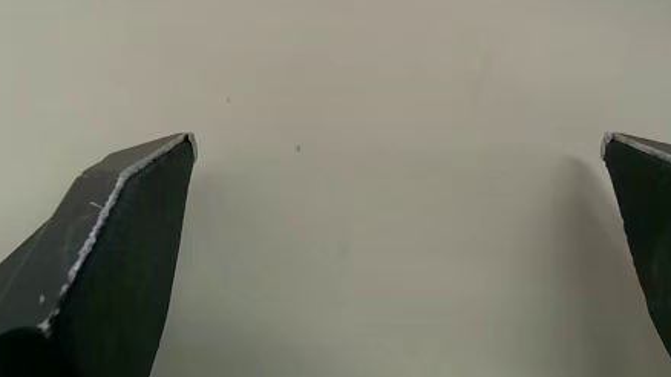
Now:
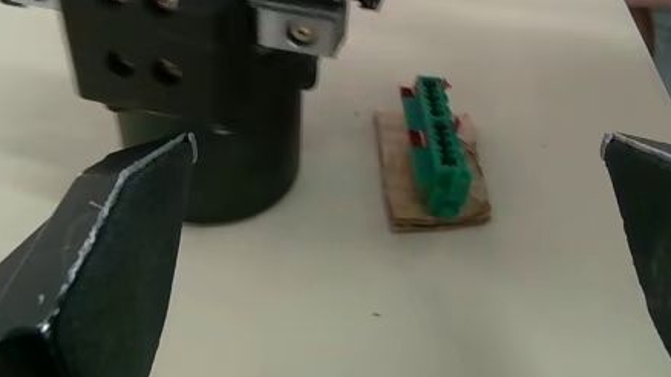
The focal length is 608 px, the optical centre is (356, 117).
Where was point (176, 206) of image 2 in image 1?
on the gripper
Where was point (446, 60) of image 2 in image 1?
out of view
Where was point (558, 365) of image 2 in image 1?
out of view
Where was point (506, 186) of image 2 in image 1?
out of view
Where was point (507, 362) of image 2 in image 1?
out of view
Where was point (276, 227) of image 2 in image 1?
out of view
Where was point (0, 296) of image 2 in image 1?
on the gripper
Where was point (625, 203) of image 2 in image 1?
on the gripper
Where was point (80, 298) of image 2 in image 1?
on the gripper
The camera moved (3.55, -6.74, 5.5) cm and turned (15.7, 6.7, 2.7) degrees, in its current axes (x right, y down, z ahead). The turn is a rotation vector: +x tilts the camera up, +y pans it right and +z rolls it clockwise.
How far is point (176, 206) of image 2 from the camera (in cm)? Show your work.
Same point in image 1: it moves with the camera, so can't triangulate
Depth ≈ 9.4 cm
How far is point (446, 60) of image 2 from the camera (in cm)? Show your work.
Same point in image 1: out of view, so can't triangulate
Depth ≈ 23.4 cm
